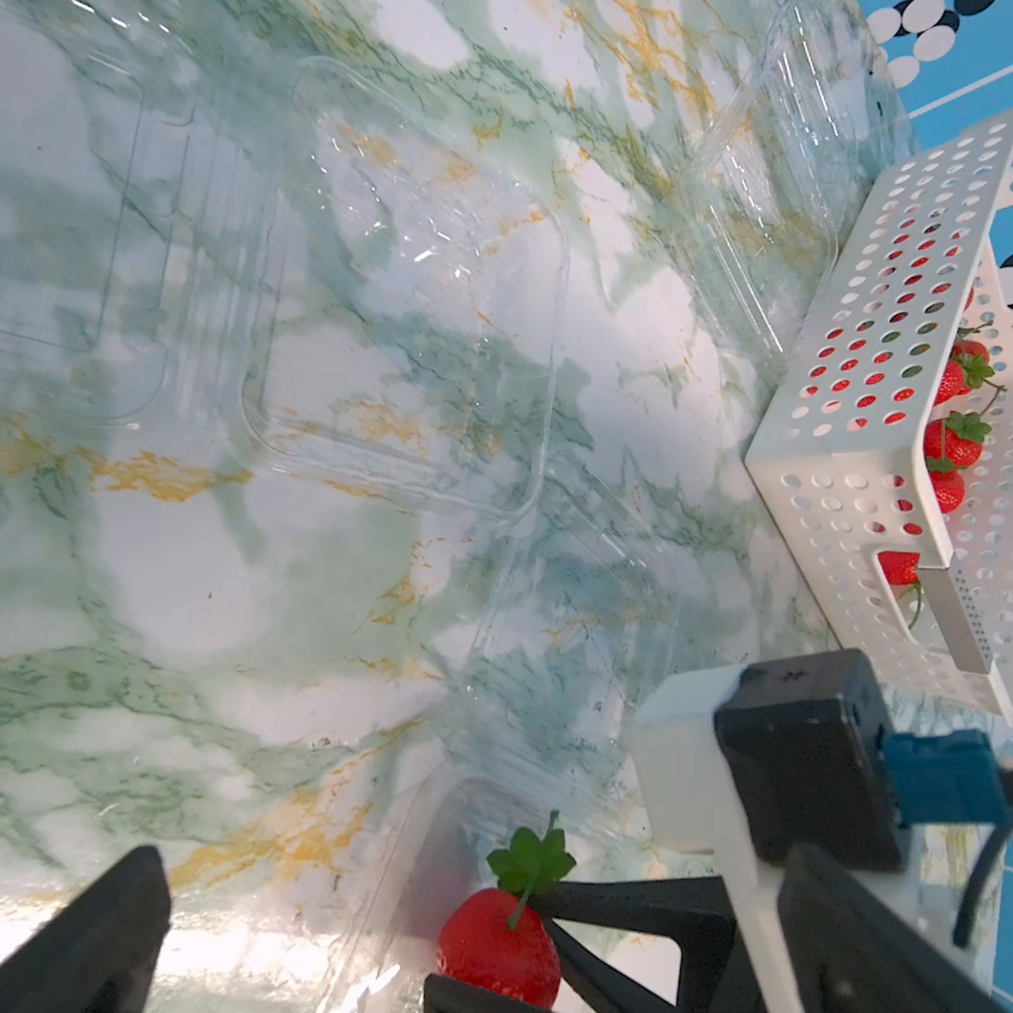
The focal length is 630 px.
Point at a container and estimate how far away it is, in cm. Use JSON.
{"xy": [397, 386], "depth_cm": 20.7}
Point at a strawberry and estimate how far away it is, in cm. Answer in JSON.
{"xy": [497, 952], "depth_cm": 19.0}
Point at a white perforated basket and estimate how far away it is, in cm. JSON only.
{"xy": [838, 468], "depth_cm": 29.2}
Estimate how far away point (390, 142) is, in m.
0.205
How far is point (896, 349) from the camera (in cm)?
30.6
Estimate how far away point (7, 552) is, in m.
0.147
